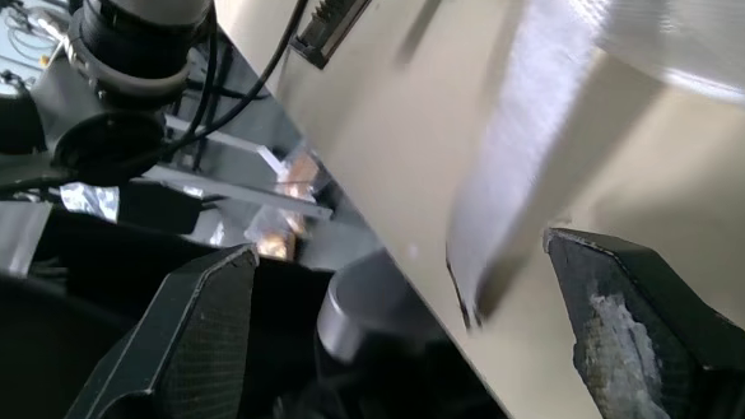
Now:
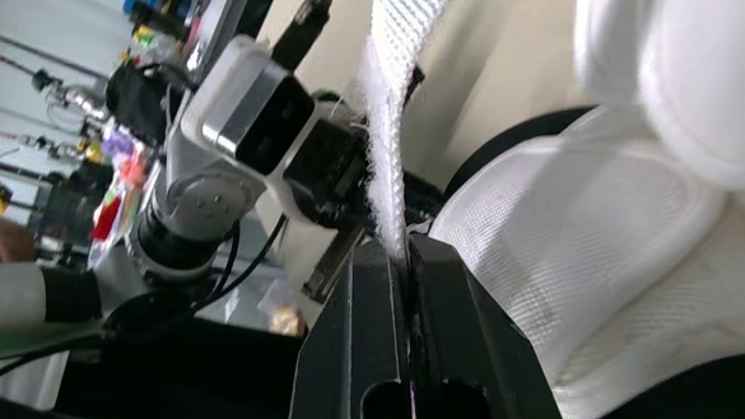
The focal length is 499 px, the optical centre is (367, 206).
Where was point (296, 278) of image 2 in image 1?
[289, 108]
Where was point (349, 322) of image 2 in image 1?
on the gripper
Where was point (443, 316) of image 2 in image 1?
on the gripper
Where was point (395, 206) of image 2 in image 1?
moved
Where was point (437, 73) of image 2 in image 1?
out of view
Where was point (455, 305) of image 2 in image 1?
on the gripper
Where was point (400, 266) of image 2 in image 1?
on the gripper
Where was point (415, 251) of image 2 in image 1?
on the gripper
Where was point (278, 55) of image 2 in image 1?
out of view
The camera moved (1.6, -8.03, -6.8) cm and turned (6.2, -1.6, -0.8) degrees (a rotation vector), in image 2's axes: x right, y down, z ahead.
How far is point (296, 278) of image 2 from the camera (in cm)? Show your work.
In image 1: (289, 108)
Lens distortion: small
With the camera's turn undone = (289, 108) rotated by (-6.2, 1.6, 0.8) degrees = (305, 162)
Shift in y = 162 - 278 = -116 px
Pixels from centre = 162 - 206 = -44 px
Depth = (focal length * move down - pixels from centre * move ahead) / shift = (499 * (-8.03) - (-44) * (-6.8)) / (-116) = (-4006.97 - 299.2) / (-116) = -4306.17 / (-116) = 37.1 cm
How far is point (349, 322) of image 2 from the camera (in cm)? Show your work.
In image 1: it moves with the camera, so can't triangulate
Depth by eye ~ 6.9 cm
